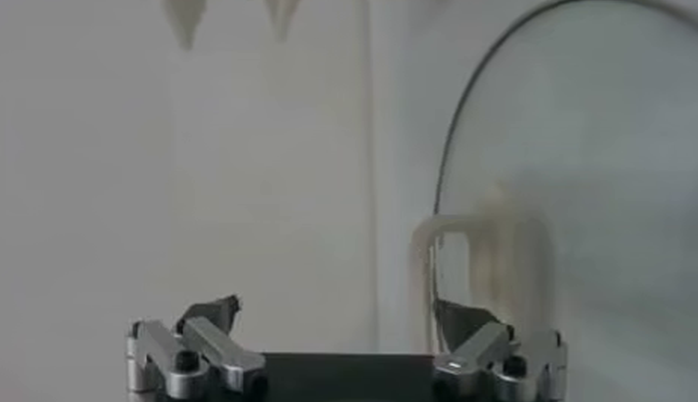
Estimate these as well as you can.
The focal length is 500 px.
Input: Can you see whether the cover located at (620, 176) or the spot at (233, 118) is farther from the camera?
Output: the spot at (233, 118)
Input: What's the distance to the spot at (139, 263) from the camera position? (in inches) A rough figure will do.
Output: 22 in
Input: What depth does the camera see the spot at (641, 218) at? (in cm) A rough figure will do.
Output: 20 cm
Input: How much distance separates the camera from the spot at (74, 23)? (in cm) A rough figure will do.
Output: 54 cm
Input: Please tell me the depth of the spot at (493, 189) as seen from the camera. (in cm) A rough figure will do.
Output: 30 cm
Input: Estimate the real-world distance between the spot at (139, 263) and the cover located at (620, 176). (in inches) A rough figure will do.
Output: 19 in
